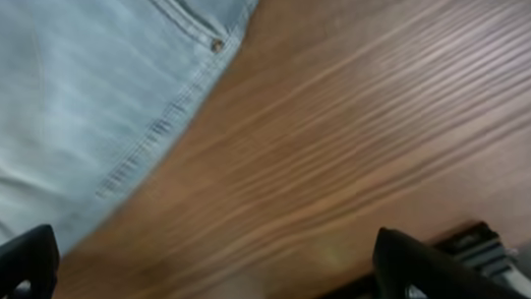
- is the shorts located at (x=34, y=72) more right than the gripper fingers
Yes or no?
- no
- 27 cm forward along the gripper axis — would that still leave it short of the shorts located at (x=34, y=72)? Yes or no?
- no
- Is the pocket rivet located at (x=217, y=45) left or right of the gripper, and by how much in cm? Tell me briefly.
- About 0.4 cm left.
